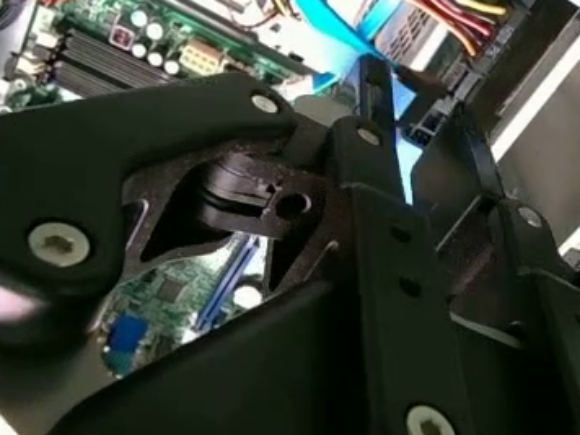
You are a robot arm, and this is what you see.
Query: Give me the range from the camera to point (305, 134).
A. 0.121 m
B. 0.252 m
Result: A
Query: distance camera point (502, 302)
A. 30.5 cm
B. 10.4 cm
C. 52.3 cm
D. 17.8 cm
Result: B
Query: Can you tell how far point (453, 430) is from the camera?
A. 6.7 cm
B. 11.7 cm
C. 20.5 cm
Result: A
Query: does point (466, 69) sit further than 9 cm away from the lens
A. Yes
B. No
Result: A
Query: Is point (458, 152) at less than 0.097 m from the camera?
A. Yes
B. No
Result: B
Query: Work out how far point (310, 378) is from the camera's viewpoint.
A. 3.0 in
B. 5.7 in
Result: A
